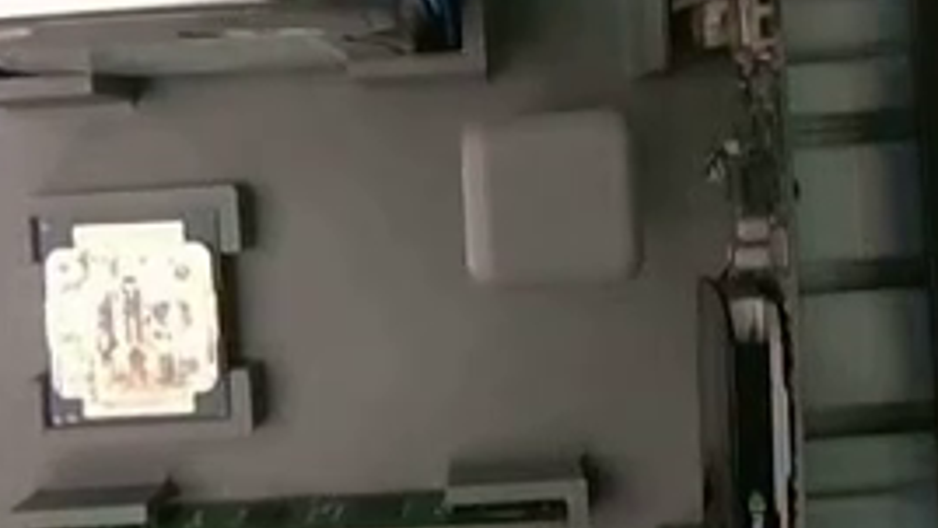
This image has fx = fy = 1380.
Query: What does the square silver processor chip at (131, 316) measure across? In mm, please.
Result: 45
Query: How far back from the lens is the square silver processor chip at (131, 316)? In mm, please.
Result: 351
